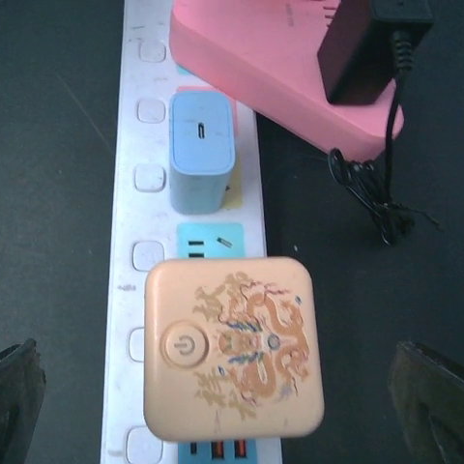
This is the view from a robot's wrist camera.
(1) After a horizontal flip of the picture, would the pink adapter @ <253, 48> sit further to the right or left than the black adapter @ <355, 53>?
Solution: right
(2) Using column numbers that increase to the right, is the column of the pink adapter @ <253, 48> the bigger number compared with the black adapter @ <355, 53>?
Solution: no
